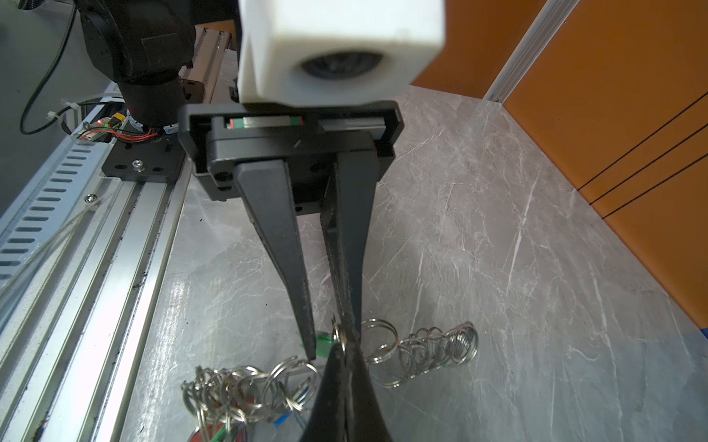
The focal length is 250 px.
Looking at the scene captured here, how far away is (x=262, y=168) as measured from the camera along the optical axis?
0.328ft

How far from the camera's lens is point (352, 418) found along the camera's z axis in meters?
0.061

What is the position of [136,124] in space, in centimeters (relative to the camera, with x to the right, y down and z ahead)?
(-25.3, -10.1, 30.2)

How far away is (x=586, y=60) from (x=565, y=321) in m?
0.548

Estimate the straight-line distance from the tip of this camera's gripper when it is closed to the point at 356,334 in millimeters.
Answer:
13

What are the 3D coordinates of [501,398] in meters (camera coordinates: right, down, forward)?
(0.150, 0.167, 0.238)

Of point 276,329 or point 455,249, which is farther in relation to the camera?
point 455,249

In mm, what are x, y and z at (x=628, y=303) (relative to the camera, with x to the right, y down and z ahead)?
(408, 123, 358)

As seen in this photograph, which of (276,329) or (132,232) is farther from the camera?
(132,232)

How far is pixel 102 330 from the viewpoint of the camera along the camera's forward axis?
197mm

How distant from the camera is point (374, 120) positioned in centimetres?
12.7

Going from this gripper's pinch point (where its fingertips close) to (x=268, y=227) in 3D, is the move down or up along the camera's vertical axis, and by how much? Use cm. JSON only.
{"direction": "up", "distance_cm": 4.5}

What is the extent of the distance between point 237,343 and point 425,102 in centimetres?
57.5

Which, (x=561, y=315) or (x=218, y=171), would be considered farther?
(x=561, y=315)

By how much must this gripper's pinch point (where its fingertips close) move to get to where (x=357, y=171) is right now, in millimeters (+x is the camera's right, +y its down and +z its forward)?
(6, -68, 17)

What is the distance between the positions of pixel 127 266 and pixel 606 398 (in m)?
0.500

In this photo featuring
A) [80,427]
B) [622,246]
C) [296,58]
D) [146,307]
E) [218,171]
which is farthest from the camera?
[622,246]

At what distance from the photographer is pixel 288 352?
0.216 metres

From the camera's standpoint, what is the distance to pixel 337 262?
0.139m

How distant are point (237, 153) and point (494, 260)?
357mm

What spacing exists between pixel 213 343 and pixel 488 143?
58.6 centimetres

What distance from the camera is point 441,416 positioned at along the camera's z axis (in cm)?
21.7

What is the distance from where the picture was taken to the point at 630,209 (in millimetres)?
469

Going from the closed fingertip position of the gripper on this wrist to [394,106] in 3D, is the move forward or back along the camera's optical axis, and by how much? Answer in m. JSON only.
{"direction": "forward", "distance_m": 0.035}

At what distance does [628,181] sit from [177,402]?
0.747 m

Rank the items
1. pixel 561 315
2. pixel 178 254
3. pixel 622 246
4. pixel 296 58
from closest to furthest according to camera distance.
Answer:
1. pixel 296 58
2. pixel 178 254
3. pixel 561 315
4. pixel 622 246

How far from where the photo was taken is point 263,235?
3.91 inches
